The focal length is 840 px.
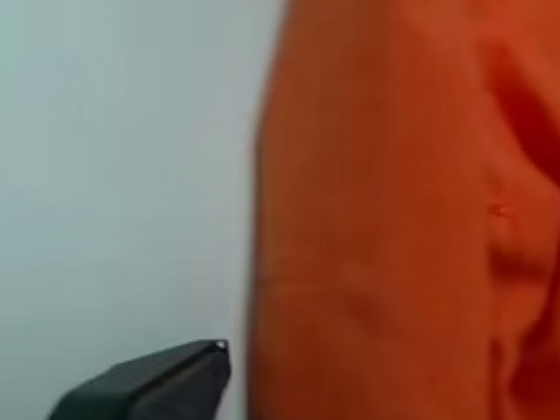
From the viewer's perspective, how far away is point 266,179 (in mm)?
102

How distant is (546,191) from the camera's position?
10.4 cm

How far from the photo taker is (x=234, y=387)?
0.097 m

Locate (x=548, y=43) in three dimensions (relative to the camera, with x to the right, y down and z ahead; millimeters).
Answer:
(36, -23, 112)

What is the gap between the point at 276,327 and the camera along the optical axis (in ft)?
0.315

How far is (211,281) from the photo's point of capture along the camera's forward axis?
105 mm

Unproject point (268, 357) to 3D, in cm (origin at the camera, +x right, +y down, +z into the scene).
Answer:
(-0.1, 1.7, 9.6)

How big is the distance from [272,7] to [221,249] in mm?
37

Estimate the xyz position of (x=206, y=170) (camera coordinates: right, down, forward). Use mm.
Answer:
(-9, -5, 111)

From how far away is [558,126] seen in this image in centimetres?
10.8

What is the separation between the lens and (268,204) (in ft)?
0.331

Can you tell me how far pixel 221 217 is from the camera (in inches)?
4.31

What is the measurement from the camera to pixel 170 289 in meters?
0.104
